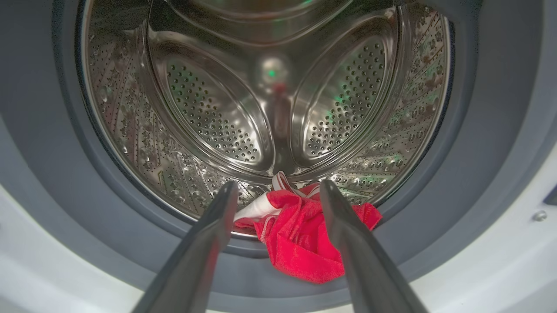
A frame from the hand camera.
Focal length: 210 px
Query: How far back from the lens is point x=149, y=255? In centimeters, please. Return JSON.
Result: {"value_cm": 18.8}
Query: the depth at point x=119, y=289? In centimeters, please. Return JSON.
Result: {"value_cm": 17.8}
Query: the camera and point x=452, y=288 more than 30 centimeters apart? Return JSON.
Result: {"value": false}
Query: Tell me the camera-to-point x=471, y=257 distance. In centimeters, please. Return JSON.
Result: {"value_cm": 16.5}
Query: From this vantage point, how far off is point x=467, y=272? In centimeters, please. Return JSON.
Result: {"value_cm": 17.3}
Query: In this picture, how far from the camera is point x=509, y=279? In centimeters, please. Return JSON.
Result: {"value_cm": 15.9}
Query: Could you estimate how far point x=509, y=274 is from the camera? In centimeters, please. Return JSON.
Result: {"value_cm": 15.8}
